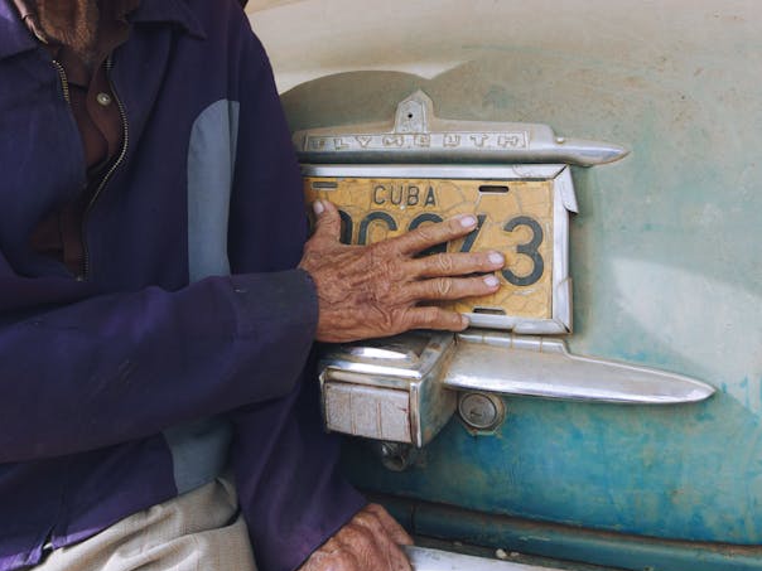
> What is the real-world size of the license plate seen at <500, 228> at its longest?
A: 0.28 metres
B: 0.56 metres
A: 0.28 metres
> What's the distance to the jacket cuff seen at <275, 328> from the camera position?
A: 1.25 metres
B: 2.73 metres
A: 1.25 metres
> Can u tell how long the jacket cuff seen at <275, 328> is
A: 0.07 metres
B: 0.23 metres
C: 0.12 metres
C: 0.12 metres
> Distance from the jacket cuff seen at <275, 328> to the chrome trim strip seen at <447, 141>?
A: 0.13 metres
B: 0.06 metres
C: 0.26 metres
D: 0.03 metres
C: 0.26 metres
